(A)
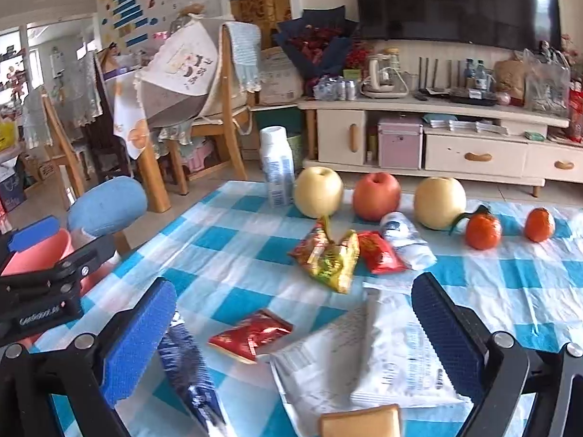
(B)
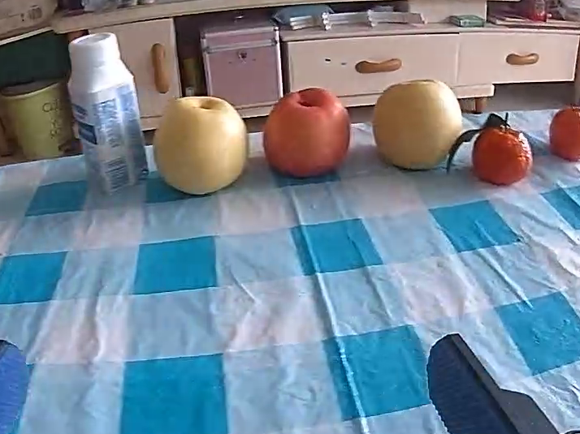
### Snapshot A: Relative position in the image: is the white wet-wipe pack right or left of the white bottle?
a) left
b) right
b) right

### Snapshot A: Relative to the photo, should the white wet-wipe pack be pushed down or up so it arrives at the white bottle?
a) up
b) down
a) up

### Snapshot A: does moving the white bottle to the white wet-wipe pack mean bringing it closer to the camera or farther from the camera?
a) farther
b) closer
b) closer

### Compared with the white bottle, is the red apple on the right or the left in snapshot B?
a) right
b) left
a) right

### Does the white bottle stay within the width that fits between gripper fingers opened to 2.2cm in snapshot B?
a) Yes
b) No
b) No

